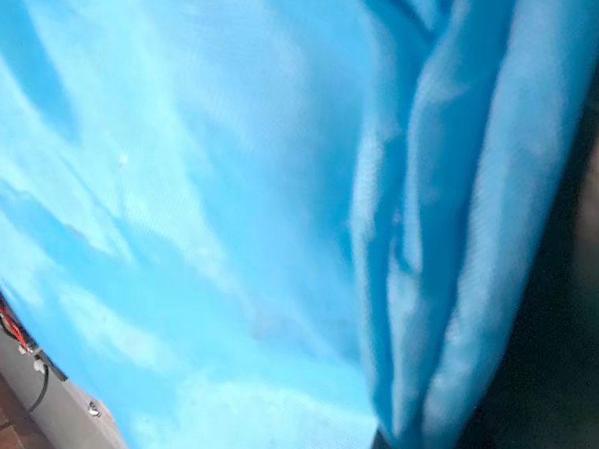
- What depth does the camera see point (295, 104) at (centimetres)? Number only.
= 6.9
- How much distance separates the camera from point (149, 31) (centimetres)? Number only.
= 7.7
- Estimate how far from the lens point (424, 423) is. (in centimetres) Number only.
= 8.1
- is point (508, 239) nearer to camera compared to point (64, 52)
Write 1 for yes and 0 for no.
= 1
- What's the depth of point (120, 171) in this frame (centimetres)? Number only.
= 10.6
